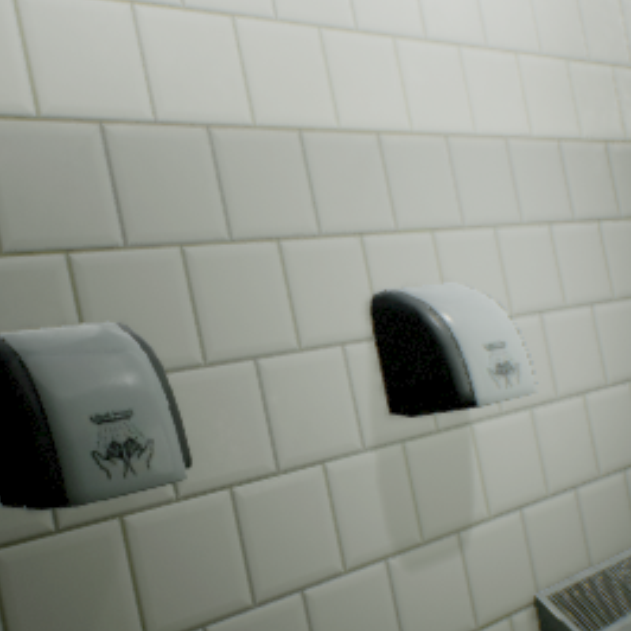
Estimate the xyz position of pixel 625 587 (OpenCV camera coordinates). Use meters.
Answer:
(0.82, 0.75, 2.11)

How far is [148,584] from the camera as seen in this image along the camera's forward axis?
134cm

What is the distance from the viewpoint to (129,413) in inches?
45.5

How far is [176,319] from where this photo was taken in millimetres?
1509

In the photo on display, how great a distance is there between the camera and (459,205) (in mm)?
2139

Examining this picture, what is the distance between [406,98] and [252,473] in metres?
1.08

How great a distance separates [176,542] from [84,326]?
1.48 feet

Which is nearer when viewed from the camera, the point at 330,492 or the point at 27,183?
the point at 27,183

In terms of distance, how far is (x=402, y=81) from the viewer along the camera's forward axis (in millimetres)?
2094

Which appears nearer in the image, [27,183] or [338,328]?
[27,183]

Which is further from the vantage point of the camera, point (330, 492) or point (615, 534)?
point (615, 534)

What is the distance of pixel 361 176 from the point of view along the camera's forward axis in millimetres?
1929

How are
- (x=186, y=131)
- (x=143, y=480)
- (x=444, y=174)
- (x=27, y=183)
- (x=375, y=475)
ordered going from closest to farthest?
(x=143, y=480)
(x=27, y=183)
(x=186, y=131)
(x=375, y=475)
(x=444, y=174)

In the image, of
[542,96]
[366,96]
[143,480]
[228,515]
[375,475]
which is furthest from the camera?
[542,96]

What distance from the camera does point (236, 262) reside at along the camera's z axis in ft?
5.36

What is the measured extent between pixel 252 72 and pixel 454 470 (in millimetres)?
1052

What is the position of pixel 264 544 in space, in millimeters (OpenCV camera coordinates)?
(-108, 476, 1521)

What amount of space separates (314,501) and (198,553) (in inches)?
12.3

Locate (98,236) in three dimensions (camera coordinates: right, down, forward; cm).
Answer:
(-42, -15, 144)

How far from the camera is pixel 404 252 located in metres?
1.97

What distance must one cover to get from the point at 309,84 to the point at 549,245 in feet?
2.95

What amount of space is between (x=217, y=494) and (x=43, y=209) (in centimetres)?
64

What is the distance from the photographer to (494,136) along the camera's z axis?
2.29 meters
